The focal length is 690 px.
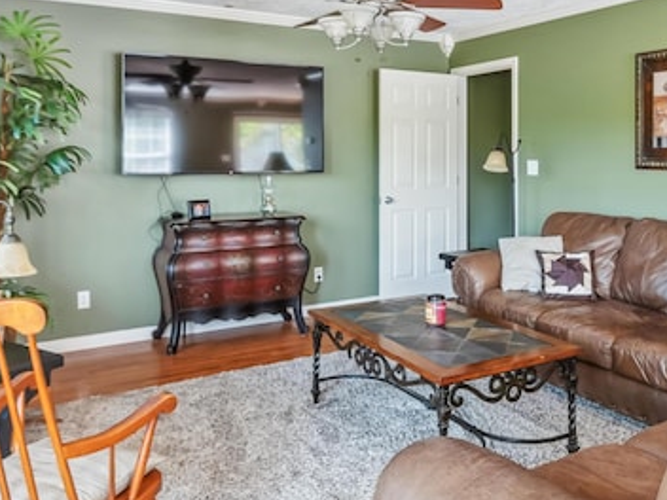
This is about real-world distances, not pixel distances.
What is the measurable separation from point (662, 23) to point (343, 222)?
2910 millimetres

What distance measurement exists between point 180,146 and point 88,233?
865 mm

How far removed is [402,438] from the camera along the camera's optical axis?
317 cm

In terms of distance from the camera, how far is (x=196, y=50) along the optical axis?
525cm

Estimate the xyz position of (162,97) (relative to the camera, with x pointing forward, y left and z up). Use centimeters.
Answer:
(501, 117, 106)

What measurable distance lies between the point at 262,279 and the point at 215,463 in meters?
2.16

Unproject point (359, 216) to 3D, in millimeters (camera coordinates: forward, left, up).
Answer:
(5955, -230, 284)

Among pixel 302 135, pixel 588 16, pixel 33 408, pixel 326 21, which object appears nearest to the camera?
pixel 326 21

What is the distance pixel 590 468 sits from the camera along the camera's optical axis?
178 cm

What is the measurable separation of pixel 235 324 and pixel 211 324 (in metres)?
0.18

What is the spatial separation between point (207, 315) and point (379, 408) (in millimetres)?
1791

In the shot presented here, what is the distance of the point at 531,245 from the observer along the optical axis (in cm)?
434

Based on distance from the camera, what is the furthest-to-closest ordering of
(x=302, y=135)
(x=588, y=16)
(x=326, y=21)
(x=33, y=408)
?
(x=302, y=135), (x=588, y=16), (x=33, y=408), (x=326, y=21)

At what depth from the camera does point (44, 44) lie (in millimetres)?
4211

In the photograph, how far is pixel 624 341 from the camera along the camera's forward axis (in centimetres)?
319

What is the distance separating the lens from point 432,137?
6.02m

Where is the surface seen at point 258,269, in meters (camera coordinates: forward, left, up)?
(5.05, 0.52, -0.14)

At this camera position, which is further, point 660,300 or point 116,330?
point 116,330

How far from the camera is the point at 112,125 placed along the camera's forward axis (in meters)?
5.05

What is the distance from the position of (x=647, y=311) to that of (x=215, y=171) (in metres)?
3.17

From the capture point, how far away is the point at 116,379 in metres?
4.33

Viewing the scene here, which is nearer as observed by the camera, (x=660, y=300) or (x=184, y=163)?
(x=660, y=300)
